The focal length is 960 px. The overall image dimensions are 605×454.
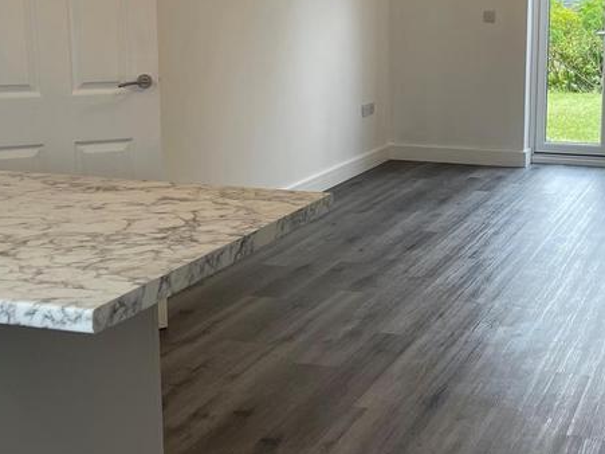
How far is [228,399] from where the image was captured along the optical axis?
11.2 feet

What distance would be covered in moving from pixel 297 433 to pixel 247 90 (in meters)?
2.83

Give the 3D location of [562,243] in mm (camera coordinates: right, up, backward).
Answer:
(1448, -97, -5251)

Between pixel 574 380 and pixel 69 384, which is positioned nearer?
pixel 69 384

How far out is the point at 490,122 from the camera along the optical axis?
7518mm

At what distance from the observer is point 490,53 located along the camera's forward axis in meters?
7.39

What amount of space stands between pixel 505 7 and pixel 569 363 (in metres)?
4.30

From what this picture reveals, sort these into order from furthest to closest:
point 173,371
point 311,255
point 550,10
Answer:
point 550,10 > point 311,255 > point 173,371

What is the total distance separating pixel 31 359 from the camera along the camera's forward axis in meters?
1.83

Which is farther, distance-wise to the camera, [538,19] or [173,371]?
[538,19]

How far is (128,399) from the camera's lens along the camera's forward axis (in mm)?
2106

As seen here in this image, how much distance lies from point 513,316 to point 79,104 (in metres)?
1.98

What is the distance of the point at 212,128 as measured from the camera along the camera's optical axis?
5230mm

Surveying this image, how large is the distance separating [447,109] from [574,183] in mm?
1315

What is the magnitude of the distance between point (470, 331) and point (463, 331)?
1.1 inches

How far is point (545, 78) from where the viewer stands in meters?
7.52

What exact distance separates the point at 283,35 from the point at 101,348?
4.19 m

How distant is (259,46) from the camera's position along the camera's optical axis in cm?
566

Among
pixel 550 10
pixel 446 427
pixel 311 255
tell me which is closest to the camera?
pixel 446 427

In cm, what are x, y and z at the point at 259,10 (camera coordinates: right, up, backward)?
(-24, 126, -563)

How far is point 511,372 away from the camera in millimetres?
3535

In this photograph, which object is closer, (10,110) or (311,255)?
(10,110)

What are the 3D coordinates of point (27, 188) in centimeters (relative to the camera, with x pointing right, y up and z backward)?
(-65, 10, -244)
